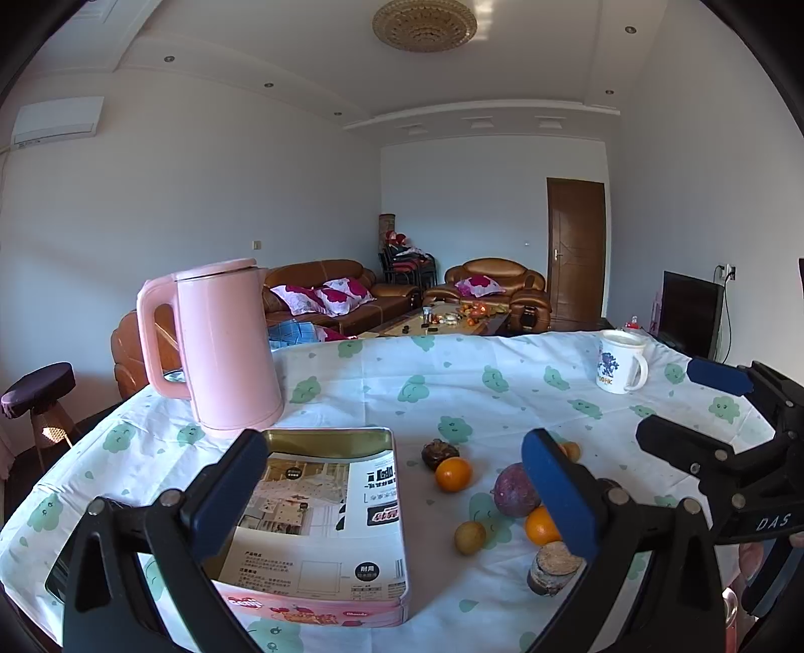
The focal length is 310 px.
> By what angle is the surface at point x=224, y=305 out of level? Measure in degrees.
89°
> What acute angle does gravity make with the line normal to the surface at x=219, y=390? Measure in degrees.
83°
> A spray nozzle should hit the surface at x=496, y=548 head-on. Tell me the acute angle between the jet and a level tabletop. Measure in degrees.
90°
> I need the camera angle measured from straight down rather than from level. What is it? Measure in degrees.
75°
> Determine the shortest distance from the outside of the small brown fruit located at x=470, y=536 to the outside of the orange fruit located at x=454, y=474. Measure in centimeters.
5.8 cm
